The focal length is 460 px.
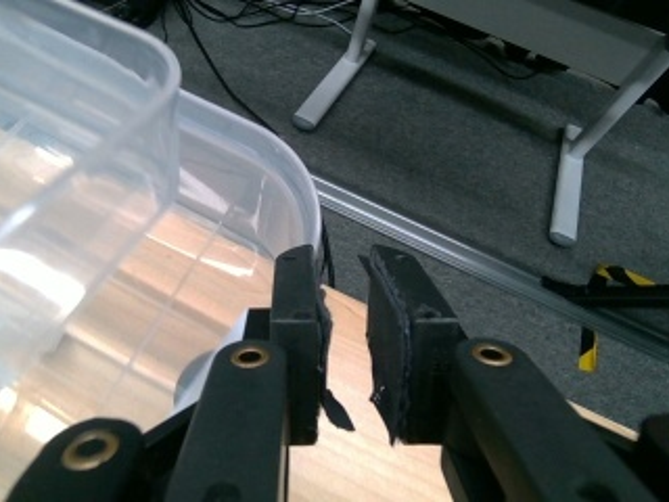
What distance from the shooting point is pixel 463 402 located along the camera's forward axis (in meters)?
0.068

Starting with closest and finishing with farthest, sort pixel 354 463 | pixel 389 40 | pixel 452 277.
pixel 354 463 < pixel 452 277 < pixel 389 40

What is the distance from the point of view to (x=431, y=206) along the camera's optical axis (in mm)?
1258

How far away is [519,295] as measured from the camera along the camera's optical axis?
3.842 feet

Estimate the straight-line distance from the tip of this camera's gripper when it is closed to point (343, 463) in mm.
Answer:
149

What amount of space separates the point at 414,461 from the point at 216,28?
152.3 cm

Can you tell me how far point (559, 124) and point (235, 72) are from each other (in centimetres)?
107.6

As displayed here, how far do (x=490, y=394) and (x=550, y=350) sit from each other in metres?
1.179

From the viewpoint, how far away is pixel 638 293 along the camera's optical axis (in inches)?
41.76

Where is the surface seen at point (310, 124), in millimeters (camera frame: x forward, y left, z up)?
(1277, 70, 356)

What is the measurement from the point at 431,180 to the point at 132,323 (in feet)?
3.821

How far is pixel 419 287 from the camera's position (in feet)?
0.288

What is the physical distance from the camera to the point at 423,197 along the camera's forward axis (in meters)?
1.266

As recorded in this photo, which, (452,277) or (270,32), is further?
(270,32)

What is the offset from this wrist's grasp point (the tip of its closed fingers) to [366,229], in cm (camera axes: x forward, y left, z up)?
(105.9, -7.9, 6.3)

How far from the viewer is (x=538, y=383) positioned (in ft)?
0.215

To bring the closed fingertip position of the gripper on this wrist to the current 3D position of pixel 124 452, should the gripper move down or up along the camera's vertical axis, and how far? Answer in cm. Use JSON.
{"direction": "down", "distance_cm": 1.7}

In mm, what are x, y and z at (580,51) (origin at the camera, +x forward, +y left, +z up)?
(1269, -662, 541)

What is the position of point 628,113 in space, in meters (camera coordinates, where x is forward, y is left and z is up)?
(1.677, -1.039, 0.487)

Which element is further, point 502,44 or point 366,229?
point 502,44

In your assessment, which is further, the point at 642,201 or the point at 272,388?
the point at 642,201

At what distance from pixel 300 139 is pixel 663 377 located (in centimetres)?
109.5

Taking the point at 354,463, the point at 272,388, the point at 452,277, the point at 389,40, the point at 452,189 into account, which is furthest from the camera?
the point at 389,40

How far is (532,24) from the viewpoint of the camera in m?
1.258

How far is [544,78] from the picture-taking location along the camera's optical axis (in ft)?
5.539

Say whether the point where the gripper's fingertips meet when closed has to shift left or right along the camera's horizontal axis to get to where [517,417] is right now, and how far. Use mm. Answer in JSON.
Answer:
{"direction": "right", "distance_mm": 22}

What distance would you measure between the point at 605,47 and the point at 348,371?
4.430ft
